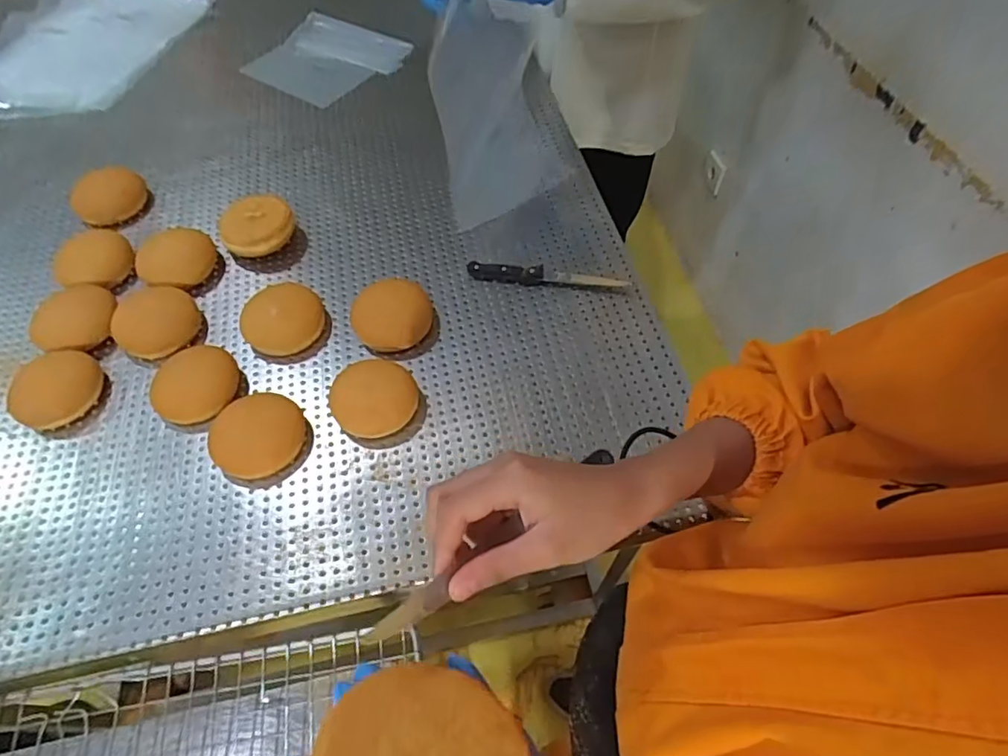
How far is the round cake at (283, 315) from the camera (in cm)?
72.3
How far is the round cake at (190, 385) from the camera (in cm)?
66.8
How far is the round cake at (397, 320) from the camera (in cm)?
71.0
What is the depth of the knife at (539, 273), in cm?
74.6
